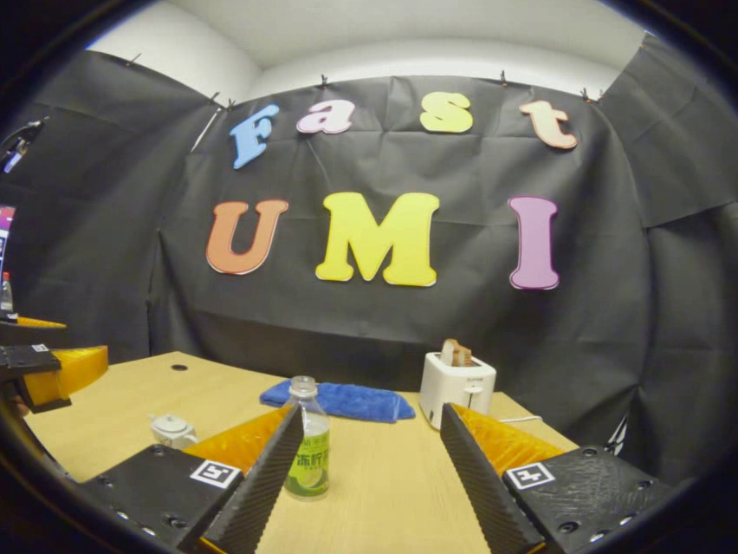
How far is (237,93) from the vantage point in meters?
1.344

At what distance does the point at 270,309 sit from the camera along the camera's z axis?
33.30 inches

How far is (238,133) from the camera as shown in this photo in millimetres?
1109

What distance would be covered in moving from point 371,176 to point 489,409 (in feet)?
2.822

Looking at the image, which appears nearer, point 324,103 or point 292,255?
point 292,255

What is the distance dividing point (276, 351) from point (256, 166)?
825mm

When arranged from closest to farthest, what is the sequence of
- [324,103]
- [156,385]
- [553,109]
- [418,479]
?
[418,479], [156,385], [553,109], [324,103]

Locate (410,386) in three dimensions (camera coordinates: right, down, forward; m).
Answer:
(0.116, 0.353, 0.738)

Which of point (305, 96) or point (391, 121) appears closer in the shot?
point (391, 121)

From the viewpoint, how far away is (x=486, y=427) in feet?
0.342

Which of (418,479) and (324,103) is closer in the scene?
(418,479)

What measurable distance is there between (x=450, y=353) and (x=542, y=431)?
311 mm

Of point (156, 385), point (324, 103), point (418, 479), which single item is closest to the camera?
point (418, 479)

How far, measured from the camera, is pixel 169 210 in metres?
1.059

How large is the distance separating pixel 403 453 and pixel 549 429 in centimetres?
34.3

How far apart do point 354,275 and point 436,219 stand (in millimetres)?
301

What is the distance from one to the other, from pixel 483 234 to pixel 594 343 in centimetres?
49.8

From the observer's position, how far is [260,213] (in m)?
0.946

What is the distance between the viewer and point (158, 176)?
3.226 ft

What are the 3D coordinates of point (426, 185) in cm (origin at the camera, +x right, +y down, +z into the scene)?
(17.8, -32.7, 82.1)

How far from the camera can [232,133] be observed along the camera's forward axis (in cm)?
112.5

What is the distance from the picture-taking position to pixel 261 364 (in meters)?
0.837

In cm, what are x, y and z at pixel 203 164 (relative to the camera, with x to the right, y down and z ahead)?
(-81.9, -63.4, 109.5)
